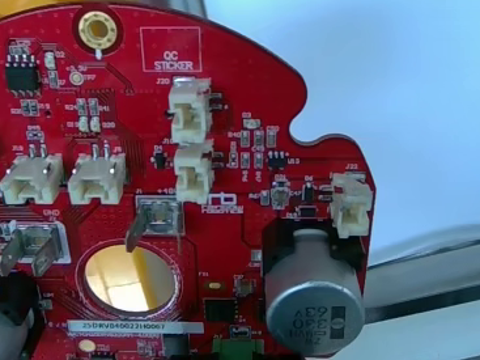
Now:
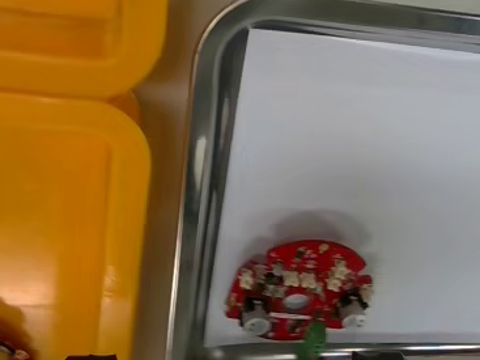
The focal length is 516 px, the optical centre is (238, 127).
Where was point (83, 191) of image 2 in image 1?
hidden
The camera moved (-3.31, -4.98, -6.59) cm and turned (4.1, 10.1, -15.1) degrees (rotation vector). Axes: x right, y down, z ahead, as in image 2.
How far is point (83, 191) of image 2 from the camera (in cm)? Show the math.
Match in image 1: hidden, so can't triangulate
Estimated depth ≈ 28.7 cm
